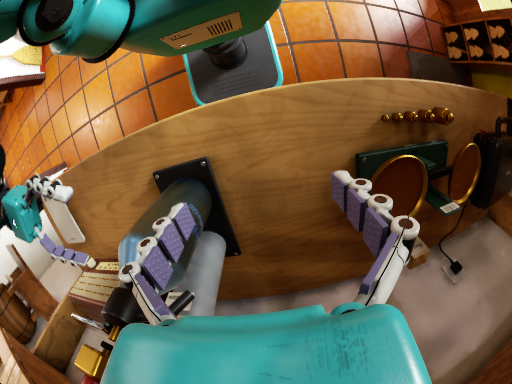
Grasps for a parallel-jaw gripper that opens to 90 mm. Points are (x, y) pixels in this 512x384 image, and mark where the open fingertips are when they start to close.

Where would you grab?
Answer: [[389, 105], [397, 129]]

